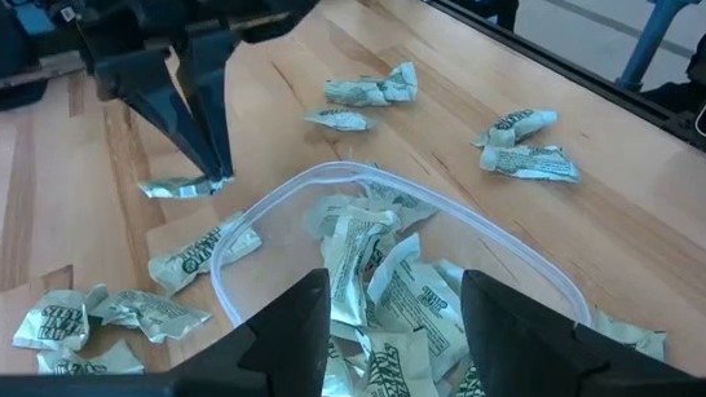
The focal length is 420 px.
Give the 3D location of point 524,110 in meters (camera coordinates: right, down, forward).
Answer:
(0.113, -0.058, 0.276)

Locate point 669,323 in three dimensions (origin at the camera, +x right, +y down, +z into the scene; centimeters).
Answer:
(13.7, 5.4, 17.5)

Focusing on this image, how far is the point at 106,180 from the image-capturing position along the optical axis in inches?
11.75

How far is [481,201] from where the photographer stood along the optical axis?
23.9 centimetres

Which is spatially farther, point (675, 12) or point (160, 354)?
point (675, 12)

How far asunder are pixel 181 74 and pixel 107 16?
4.3cm

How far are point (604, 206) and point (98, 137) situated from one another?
362mm

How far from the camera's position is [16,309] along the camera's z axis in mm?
227

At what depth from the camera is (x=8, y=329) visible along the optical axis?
219mm

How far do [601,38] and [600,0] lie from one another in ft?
0.921

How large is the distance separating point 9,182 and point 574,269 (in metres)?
0.381

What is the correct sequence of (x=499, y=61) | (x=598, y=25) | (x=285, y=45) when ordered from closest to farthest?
(x=499, y=61), (x=285, y=45), (x=598, y=25)

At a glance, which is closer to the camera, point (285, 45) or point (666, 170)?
point (666, 170)

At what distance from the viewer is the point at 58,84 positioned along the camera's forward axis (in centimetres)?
41.2

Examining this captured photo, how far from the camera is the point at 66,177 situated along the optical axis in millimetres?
306

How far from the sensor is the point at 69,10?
0.614 ft

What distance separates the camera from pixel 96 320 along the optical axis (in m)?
0.206

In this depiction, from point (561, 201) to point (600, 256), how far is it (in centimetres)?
4.0

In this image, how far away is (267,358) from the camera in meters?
0.062

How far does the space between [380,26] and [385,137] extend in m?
0.176

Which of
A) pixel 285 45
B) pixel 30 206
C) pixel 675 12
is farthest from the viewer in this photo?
pixel 675 12

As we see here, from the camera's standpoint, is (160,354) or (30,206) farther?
(30,206)

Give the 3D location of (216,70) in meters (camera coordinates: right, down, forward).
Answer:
(-0.072, -0.067, 0.223)
